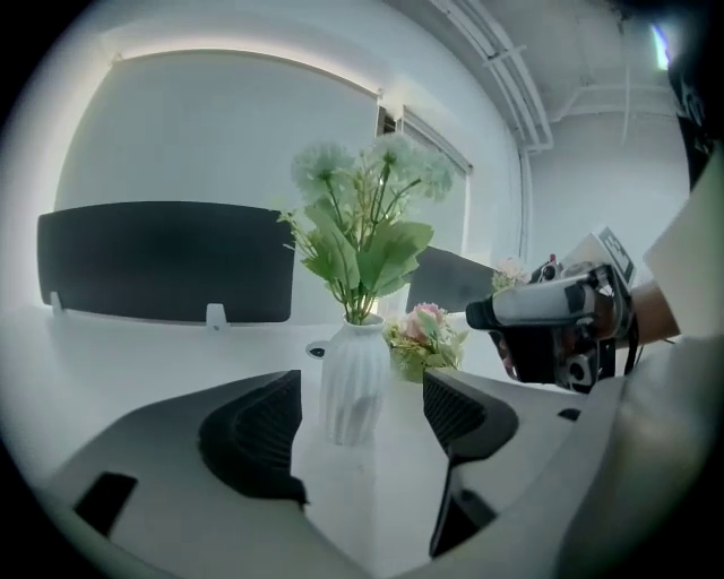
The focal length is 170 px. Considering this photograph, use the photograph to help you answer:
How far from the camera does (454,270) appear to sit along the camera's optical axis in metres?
0.59

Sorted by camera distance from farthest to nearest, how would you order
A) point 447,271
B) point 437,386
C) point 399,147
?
point 447,271 > point 399,147 > point 437,386

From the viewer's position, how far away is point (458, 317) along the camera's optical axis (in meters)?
0.66

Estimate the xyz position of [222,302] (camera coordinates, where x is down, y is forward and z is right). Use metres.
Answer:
(0.027, 0.288, -0.280)

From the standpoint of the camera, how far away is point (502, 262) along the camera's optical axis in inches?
20.41

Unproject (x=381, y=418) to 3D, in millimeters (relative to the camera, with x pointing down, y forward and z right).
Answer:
(151, 170, 24)

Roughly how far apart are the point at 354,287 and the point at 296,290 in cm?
44.1

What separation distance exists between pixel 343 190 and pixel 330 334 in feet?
1.08

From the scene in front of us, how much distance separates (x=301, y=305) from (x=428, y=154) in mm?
522

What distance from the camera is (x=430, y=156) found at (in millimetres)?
106

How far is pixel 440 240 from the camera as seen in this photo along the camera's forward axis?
3.023 feet

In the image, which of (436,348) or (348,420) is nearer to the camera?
(348,420)

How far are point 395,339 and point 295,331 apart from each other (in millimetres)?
223

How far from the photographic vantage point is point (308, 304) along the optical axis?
549 millimetres

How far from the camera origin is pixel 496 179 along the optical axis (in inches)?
34.21

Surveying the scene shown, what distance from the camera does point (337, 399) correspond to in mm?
124
